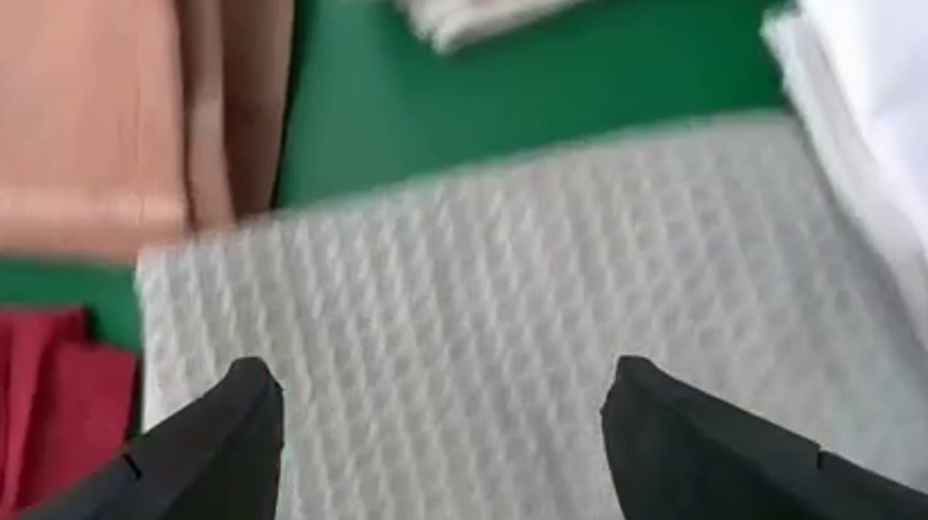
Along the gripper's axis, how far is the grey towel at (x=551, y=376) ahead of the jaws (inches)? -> 2.7
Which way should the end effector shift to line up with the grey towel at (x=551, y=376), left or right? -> right
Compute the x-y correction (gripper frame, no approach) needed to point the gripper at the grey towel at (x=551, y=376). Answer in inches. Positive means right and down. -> 1.4, 1.3
